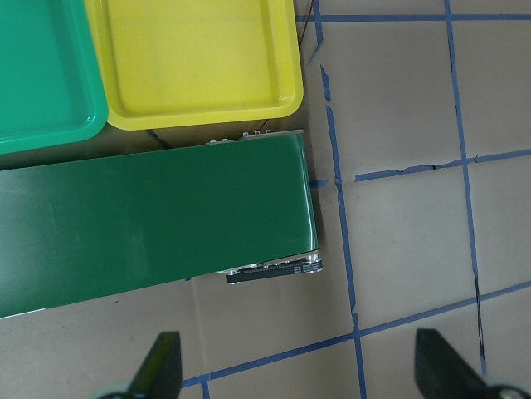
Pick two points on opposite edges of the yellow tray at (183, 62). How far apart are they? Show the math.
Actual size: about 25.2 cm
Opposite edges: (99, 65), (297, 51)
Apparent size = sqrt((297 - 99)^2 + (65 - 51)^2) = 198 px
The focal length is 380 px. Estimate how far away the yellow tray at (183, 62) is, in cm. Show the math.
Distance from the camera = focal length * actual size / apparent size = 380 * 25.2 / 198 = 48.4 cm
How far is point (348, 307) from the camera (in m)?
0.59
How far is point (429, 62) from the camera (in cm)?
62.2
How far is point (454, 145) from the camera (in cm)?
64.2
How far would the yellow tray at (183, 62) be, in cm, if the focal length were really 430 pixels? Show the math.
Distance from the camera = focal length * actual size / apparent size = 430 * 25.2 / 198 = 54.7 cm
